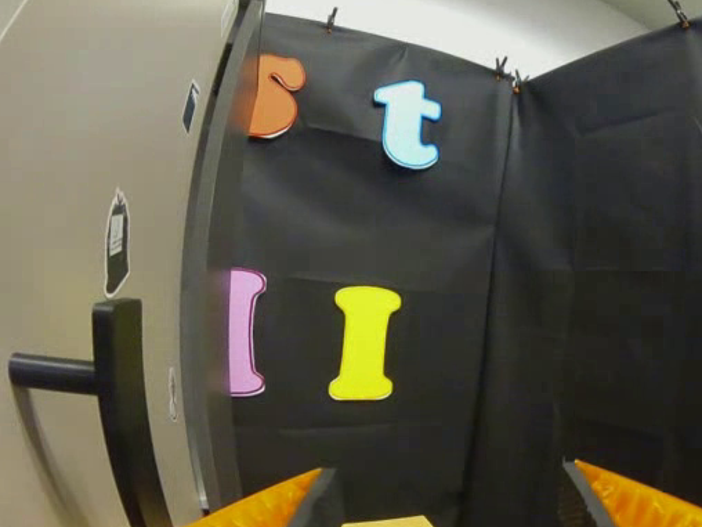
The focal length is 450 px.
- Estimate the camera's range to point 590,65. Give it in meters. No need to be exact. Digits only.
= 0.80
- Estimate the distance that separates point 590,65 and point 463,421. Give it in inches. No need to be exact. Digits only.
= 40
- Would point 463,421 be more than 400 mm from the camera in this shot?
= yes
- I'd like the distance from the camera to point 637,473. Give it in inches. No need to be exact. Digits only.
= 22
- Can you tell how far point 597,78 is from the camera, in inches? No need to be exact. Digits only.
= 30
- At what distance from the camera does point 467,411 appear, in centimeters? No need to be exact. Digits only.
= 100
